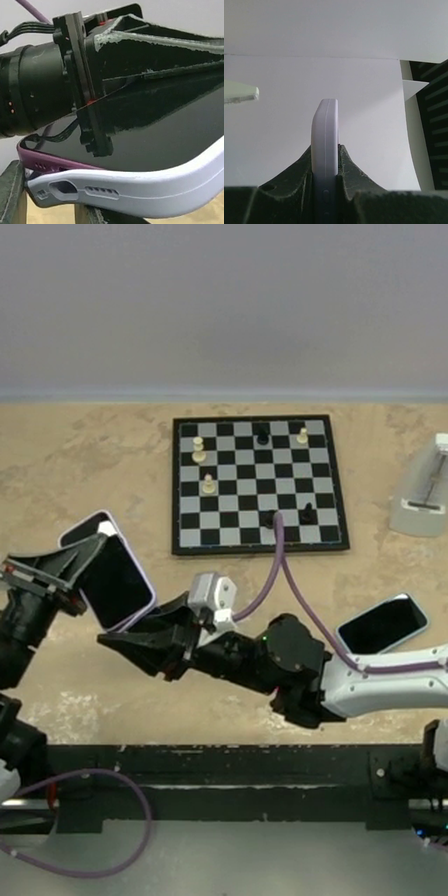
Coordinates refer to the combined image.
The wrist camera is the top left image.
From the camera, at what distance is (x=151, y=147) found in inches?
3.96

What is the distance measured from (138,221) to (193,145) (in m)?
0.025

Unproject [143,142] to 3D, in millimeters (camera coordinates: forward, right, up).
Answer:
(105, 9, -9)

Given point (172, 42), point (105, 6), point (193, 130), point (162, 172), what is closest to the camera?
point (162, 172)

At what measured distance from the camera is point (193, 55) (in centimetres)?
15.9

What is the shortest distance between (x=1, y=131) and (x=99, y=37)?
0.093 metres

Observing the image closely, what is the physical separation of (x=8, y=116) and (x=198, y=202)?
0.146 metres

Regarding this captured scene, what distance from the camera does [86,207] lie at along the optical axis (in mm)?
100

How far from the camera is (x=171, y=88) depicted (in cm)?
15.6

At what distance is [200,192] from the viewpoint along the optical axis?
0.285 ft

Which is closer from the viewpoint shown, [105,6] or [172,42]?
[172,42]

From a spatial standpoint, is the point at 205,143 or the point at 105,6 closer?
the point at 205,143

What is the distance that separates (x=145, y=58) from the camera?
162 mm

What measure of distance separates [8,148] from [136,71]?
51.8 centimetres

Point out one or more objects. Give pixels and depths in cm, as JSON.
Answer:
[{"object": "phone case", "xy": [190, 180], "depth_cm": 8.4}]

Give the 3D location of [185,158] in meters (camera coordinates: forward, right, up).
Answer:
(0.089, 0.018, -0.012)

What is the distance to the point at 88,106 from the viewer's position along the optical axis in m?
0.164

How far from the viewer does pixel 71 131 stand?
0.133 m
